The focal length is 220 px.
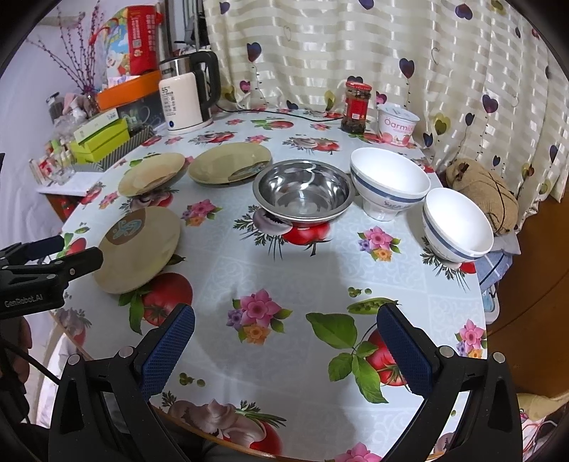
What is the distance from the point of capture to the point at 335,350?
0.175 metres

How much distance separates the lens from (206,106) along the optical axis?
1.625 feet

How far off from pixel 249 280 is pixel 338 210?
0.123 meters

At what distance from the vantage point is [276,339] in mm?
184

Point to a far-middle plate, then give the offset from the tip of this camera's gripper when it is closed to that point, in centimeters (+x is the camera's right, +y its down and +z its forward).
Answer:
(229, 164), offset (-10.0, -17.8, 24.3)

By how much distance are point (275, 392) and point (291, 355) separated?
0.122ft

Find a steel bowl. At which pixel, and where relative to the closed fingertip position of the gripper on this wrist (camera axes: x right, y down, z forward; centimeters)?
(306,192), offset (3.1, -10.8, 18.0)

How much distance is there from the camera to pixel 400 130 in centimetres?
42.3

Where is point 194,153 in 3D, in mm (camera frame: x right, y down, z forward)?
(-195, -194, 423)

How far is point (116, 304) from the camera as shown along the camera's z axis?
198 millimetres

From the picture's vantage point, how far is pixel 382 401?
0.139 m

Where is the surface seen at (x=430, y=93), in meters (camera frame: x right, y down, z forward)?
(0.386, -0.390, 0.379)

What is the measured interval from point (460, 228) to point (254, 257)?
283 mm

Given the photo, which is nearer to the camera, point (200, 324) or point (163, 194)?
point (200, 324)

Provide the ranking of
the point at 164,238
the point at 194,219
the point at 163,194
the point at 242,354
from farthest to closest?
the point at 163,194
the point at 194,219
the point at 164,238
the point at 242,354

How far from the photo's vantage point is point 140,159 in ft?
1.428

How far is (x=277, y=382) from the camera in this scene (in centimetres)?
15.8

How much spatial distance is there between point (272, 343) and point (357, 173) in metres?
0.202

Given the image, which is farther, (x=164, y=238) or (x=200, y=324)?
(x=164, y=238)
